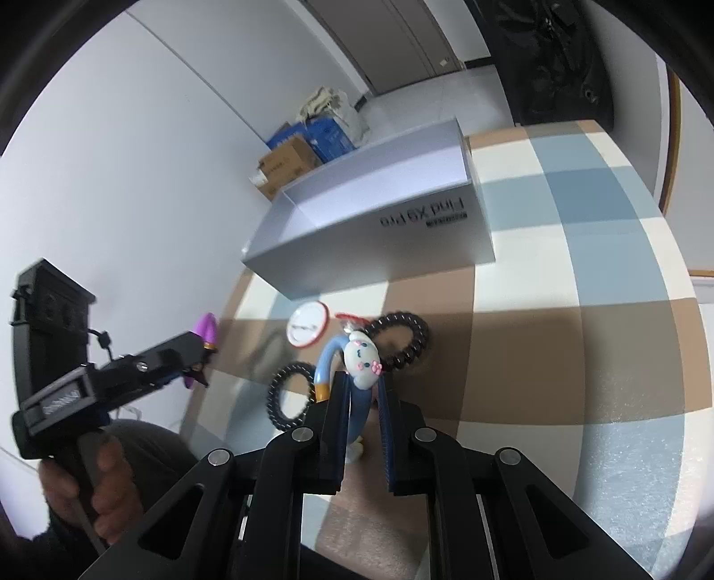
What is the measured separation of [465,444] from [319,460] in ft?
0.27

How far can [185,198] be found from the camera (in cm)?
86.4

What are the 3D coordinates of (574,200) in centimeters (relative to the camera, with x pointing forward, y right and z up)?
(14.4, 15.0, 7.9)

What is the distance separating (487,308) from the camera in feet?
0.49

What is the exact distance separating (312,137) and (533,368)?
1.33 meters

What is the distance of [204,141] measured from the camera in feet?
2.91

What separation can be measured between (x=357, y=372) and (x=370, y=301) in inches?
3.73

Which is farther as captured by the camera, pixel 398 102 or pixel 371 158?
pixel 398 102

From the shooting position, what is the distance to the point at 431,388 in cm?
14.3

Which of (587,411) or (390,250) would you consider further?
(390,250)

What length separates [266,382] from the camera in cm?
21.4

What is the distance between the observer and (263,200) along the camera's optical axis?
1.18 metres

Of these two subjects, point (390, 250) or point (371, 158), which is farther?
point (371, 158)

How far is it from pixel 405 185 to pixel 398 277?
0.09 metres

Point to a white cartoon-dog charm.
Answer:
(353,370)

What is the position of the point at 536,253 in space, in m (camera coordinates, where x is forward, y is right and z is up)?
(0.146, 0.107, 0.036)

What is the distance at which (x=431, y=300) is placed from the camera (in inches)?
6.81

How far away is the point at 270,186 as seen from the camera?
107.4 cm
